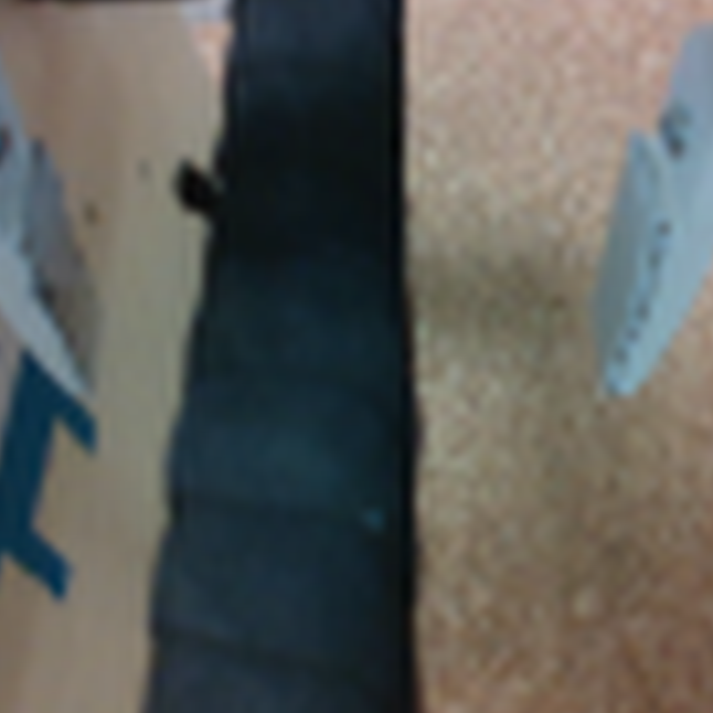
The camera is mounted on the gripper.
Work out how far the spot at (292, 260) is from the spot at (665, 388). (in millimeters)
186

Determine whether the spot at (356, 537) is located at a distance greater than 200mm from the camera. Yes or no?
No.

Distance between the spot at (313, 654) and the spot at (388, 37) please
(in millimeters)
101

